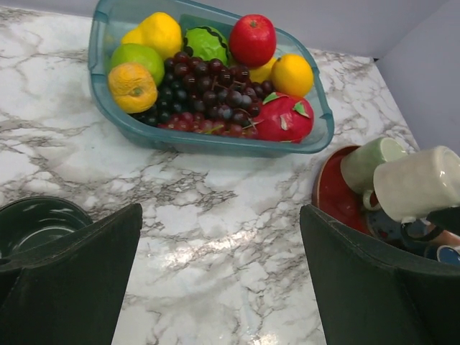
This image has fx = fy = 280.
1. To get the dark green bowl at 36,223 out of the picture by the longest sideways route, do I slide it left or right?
right
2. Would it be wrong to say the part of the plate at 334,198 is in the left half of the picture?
yes
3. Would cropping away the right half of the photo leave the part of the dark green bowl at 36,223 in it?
yes
